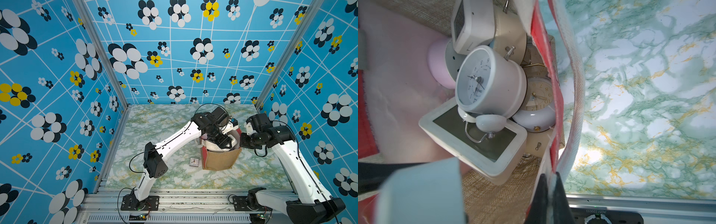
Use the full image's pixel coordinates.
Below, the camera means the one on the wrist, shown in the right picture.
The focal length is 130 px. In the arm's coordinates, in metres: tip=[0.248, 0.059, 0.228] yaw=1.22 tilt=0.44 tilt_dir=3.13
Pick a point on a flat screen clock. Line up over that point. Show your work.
Flat screen clock: pixel (474, 135)
Spot straight below the gripper: (555, 127)
Error right in the picture ~ -0.100 m
Error up in the picture ~ 0.014 m (measured in the arm's xy plane; from this camera angle, the point appears below the landing spot)
Picture right, in the arm's axes = (cos(yaw), sin(yaw)) = (cos(1.22), sin(1.22)) = (0.344, 0.939)
Picture up, in the arm's axes = (-sin(yaw), cos(yaw)) = (-0.939, 0.344)
Move = error right * picture right + error up * picture up = -0.100 * (0.344, 0.939) + 0.014 * (-0.939, 0.344) = (-0.048, -0.089) m
Target = tip + move = (0.248, 0.059) + (-0.048, -0.089) = (0.200, -0.030) m
Distance to move = sqrt((-0.048)**2 + (-0.089)**2) = 0.101 m
Lined up to begin with (within 0.02 m)? 0.101 >= 0.02, so no
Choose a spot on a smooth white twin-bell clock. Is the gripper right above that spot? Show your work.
Smooth white twin-bell clock: pixel (489, 81)
Spot straight below the gripper: (555, 127)
Error right in the picture ~ -0.064 m
Error up in the picture ~ 0.078 m
Picture right, in the arm's axes = (cos(yaw), sin(yaw)) = (cos(1.22), sin(1.22)) = (0.344, 0.939)
Picture up, in the arm's axes = (-sin(yaw), cos(yaw)) = (-0.939, 0.344)
Move = error right * picture right + error up * picture up = -0.064 * (0.344, 0.939) + 0.078 * (-0.939, 0.344) = (-0.095, -0.033) m
Target = tip + move = (0.248, 0.059) + (-0.095, -0.033) = (0.153, 0.026) m
Distance to move = sqrt((-0.095)**2 + (-0.033)**2) = 0.101 m
Lined up (within 0.02 m)? 0.101 >= 0.02, so no
